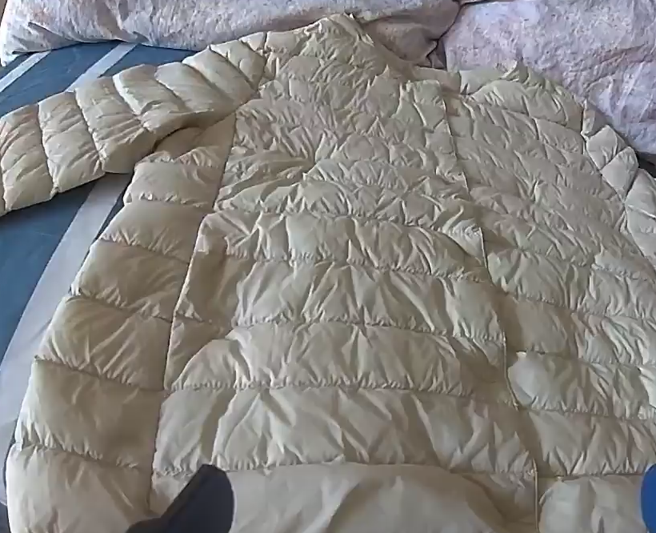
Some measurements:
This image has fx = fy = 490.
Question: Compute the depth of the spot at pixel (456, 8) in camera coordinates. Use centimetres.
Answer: 60.5 centimetres.

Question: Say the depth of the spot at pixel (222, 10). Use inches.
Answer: 22.4 inches.

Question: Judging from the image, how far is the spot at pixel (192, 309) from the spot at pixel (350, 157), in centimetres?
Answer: 21.1 centimetres.

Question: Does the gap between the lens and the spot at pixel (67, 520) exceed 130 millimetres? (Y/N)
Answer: Y.

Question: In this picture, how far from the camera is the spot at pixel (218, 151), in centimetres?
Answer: 40.5 centimetres.

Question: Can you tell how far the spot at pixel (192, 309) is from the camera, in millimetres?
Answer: 294 millimetres.

